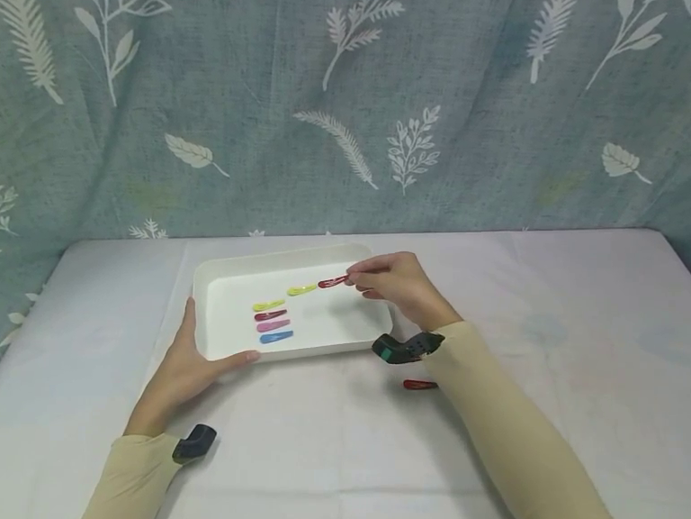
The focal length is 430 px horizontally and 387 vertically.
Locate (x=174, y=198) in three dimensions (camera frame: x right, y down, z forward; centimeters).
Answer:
(-27.6, -10.9, 68.9)

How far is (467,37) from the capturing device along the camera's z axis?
1.671 ft

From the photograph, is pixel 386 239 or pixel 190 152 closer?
pixel 190 152

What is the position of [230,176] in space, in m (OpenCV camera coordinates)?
(-0.173, -0.138, 0.645)

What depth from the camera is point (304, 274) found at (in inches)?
26.55

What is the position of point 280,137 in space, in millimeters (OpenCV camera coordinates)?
(-89, -183, 586)

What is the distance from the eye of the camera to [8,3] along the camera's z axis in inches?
16.09

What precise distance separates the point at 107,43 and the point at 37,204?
293 mm

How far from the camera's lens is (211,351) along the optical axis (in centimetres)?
59.3

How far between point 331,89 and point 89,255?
1.685ft

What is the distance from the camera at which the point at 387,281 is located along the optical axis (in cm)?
50.3

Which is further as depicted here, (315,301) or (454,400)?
(315,301)

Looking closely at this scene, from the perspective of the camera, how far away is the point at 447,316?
18.79 inches

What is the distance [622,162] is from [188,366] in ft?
2.198

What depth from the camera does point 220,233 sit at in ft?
2.422

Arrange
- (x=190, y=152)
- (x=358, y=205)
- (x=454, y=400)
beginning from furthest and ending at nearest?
(x=358, y=205)
(x=190, y=152)
(x=454, y=400)

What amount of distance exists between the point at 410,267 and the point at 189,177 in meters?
0.378

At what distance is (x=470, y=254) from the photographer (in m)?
0.687

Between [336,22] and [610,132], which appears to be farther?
[610,132]

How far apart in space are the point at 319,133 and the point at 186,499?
520mm

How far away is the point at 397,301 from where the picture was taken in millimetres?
504

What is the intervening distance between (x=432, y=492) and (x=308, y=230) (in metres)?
0.454

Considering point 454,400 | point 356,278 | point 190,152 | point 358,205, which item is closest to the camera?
point 454,400
